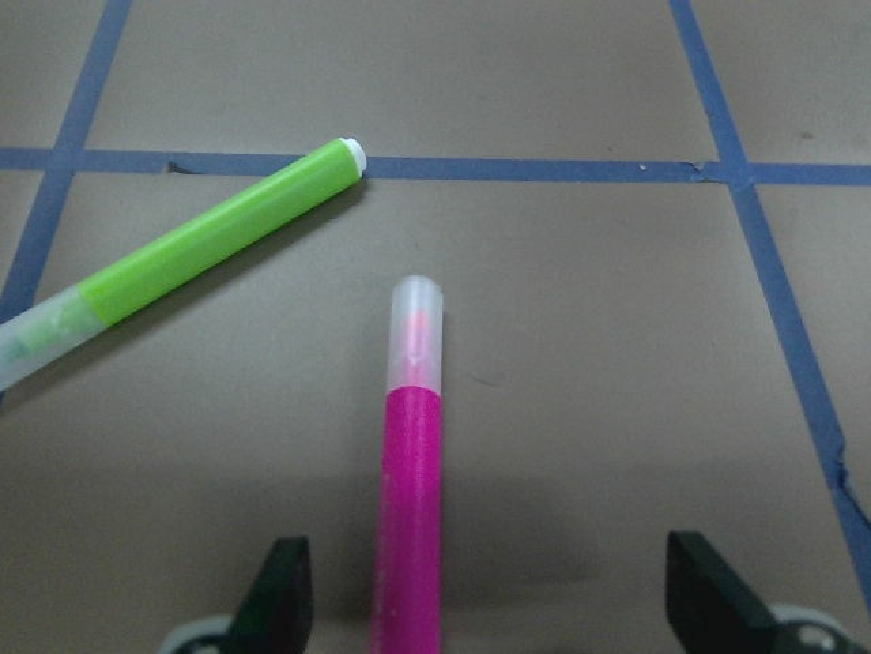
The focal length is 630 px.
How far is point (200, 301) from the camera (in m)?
0.196
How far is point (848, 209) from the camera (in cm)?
22.8
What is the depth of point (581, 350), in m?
0.194
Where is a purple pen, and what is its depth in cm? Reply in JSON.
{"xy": [406, 627], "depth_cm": 14.4}
